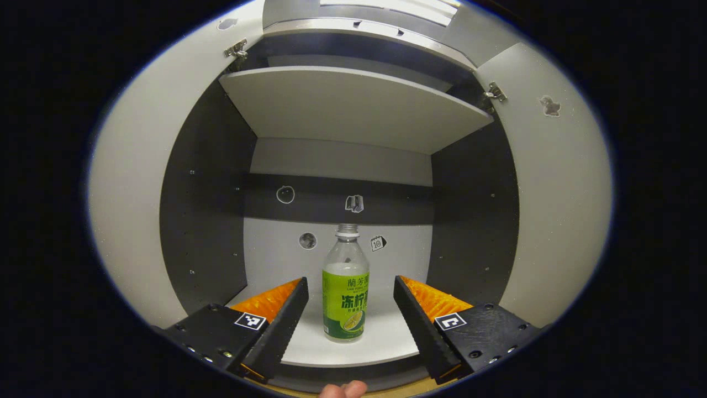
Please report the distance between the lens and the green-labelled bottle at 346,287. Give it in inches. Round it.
7
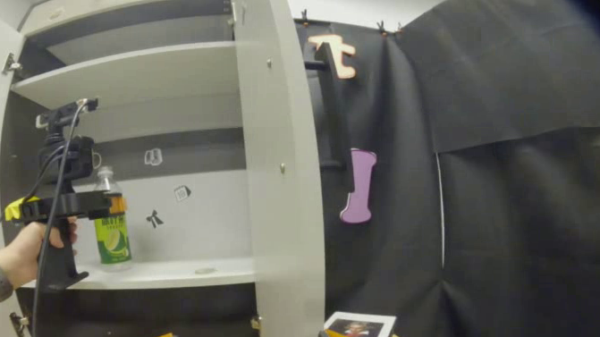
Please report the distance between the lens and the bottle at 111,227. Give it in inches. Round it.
16
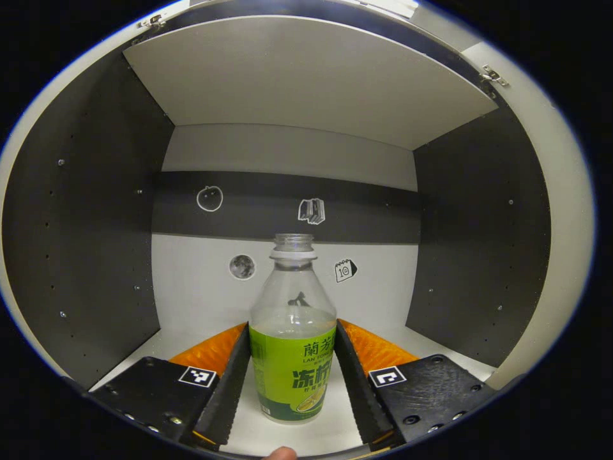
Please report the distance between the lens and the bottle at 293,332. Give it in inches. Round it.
4
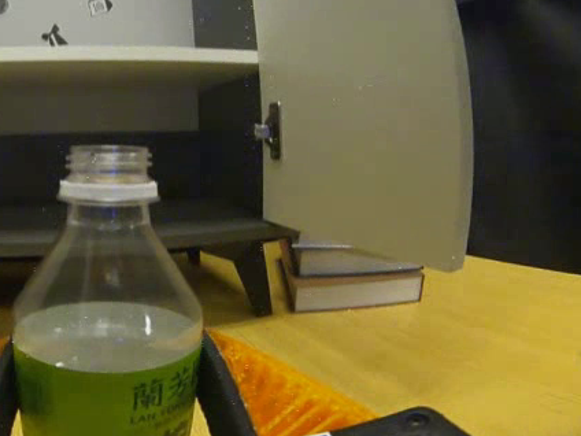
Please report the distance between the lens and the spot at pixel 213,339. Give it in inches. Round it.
6
